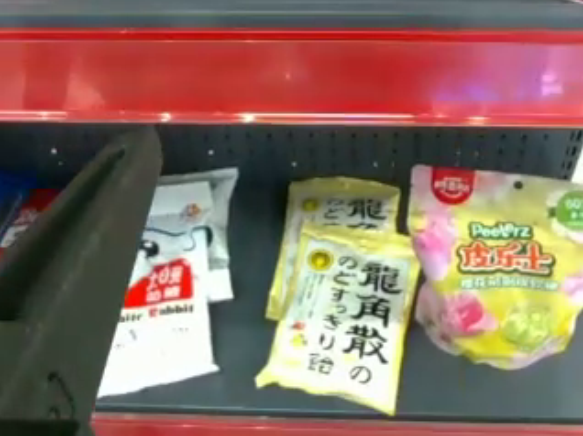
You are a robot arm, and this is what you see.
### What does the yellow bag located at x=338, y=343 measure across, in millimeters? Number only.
118

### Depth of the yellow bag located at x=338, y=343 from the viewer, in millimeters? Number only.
588

